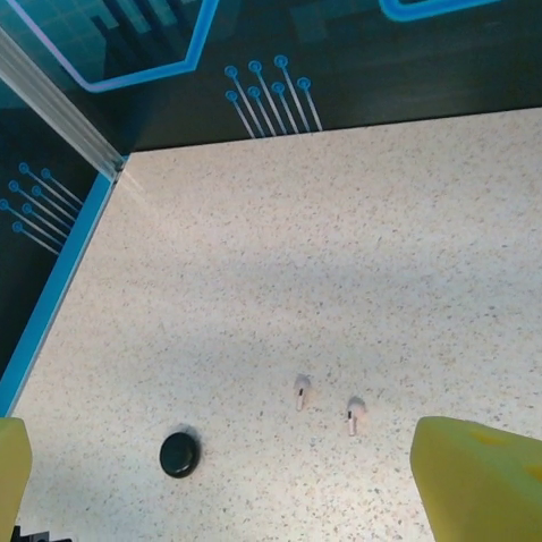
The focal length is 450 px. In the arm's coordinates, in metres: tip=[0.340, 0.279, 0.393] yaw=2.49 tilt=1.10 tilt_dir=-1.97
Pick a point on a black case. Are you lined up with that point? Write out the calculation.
Black case: pixel (179, 452)
Spot straight below the gripper: (420, 531)
Error right in the image ~ -0.229 m
Error up in the image ~ 0.084 m
Image right, in the arm's axes = (cos(yaw), sin(yaw)) = (cos(2.49), sin(2.49)) = (-0.795, 0.606)
Image up, in the arm's axes = (-sin(yaw), cos(yaw)) = (-0.606, -0.795)
Move = error right * image right + error up * image up = -0.229 * (-0.795, 0.606) + 0.084 * (-0.606, -0.795) = (0.131, -0.206) m
Goal = tip + move = (0.340, 0.279) + (0.131, -0.206) = (0.471, 0.073) m
Length of the move = sqrt(0.131**2 + (-0.206)**2) = 0.244 m
Lined up (within 0.02 m)? 0.244 >= 0.02, so no
